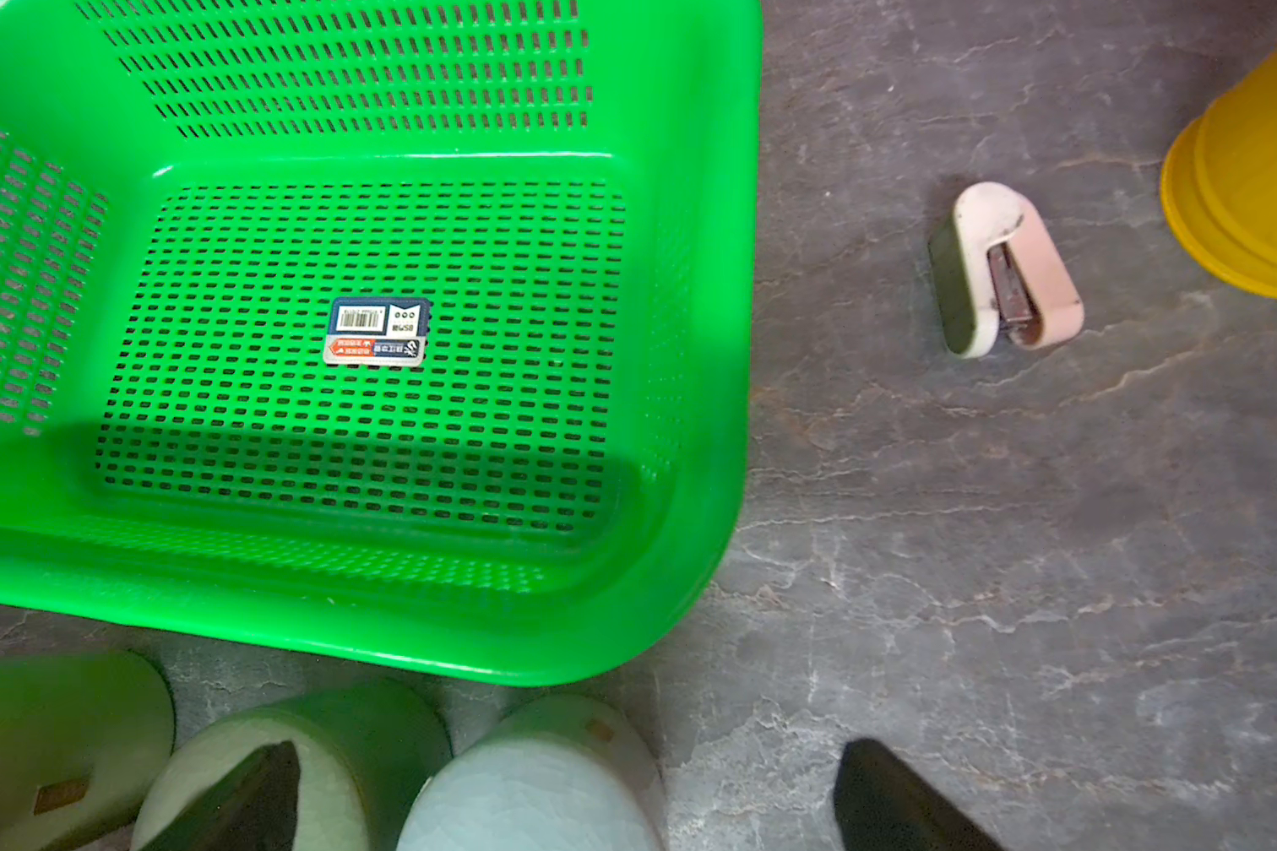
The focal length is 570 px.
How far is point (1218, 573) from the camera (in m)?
0.218
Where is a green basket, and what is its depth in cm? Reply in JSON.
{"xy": [170, 150], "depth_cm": 33.4}
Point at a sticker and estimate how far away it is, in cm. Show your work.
Position in the image: (378, 329)
Opposite edges: (377, 364), (378, 297)
Span in pixels = sqrt((378 - 377)**2 + (364 - 297)**2) = 67 px
True span ~ 3.4 cm
Depth = focal length * true span / span in pixels = 570 * 3.4 / 67 = 28.9 cm
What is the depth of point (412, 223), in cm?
30.9
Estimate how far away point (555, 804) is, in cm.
15.8
